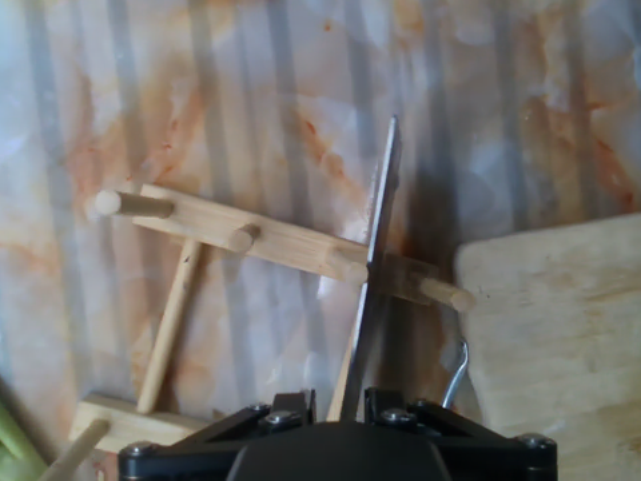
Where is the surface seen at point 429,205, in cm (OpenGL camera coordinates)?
(5.9, 1.9, -32.3)

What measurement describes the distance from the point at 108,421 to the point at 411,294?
16.4cm

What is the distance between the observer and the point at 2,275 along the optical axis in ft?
1.017

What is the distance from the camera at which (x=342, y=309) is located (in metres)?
0.323

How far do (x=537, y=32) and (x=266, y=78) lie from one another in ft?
0.488

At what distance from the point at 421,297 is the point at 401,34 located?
0.457 feet

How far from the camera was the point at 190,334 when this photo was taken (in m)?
0.318

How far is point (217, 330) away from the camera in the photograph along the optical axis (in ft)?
1.045

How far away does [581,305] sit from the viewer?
12.31 inches

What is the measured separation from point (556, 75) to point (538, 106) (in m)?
0.019

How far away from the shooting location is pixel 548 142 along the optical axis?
1.069 ft

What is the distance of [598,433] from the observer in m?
0.317

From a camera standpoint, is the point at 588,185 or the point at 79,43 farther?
the point at 588,185

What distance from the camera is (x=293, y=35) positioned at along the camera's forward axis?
314mm

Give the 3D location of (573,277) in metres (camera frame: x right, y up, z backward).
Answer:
(0.133, -0.019, -0.312)

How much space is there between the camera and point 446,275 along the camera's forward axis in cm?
32.6

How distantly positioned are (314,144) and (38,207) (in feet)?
0.465

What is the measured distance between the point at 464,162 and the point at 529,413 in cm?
13.8

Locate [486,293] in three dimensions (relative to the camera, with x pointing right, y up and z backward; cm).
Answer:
(8.6, -2.7, -31.0)
